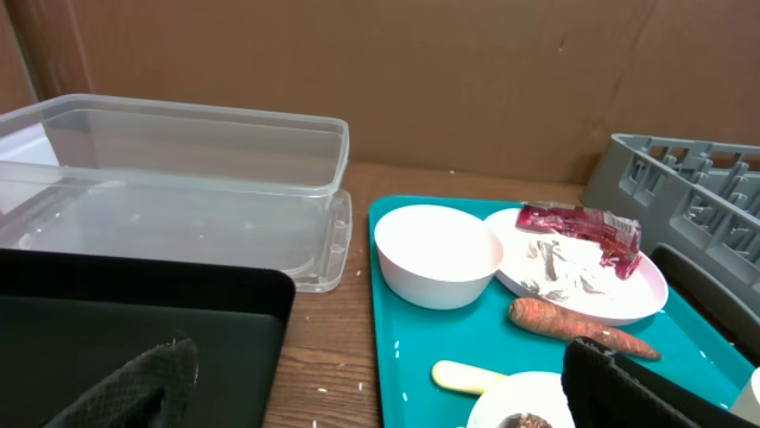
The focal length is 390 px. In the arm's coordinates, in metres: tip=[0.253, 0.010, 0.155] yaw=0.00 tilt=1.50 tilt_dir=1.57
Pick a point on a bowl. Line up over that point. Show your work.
Bowl: pixel (439, 247)
Where the gripper would land: below the image
Gap right in the image ≈ 0.077 m
Gap up in the image ≈ 0.260 m
Image right, in the arm's axes = (cos(yaw), sin(yaw)) = (cos(0.00), sin(0.00)) = (1.000, 0.000)
Image up, in the arm's axes = (-sin(yaw), cos(yaw)) = (0.000, 1.000)
Move = gap right × image right + gap up × image up = 0.077 × (1.000, 0.000) + 0.260 × (0.000, 1.000) = (0.077, 0.260) m
Target = tip + move = (0.253, 0.010) + (0.077, 0.260) = (0.330, 0.270) m
Length of the move = √(0.077² + 0.260²) = 0.271 m
Lined up to begin with (within 0.02 m)? 0.271 ≥ 0.02, so no
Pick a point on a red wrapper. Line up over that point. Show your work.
Red wrapper: pixel (584, 224)
Where the gripper would land: below the image
Gap right in the image ≈ 0.247 m
Gap up in the image ≈ 0.309 m
Image right, in the arm's axes = (cos(yaw), sin(yaw)) = (cos(0.00), sin(0.00)) = (1.000, 0.000)
Image up, in the arm's axes = (-sin(yaw), cos(yaw)) = (0.000, 1.000)
Move = gap right × image right + gap up × image up = 0.247 × (1.000, 0.000) + 0.309 × (0.000, 1.000) = (0.247, 0.309) m
Target = tip + move = (0.253, 0.010) + (0.247, 0.309) = (0.500, 0.319) m
Length of the move = √(0.247² + 0.309²) = 0.396 m
Lined up to begin with (within 0.02 m)? 0.396 ≥ 0.02, so no
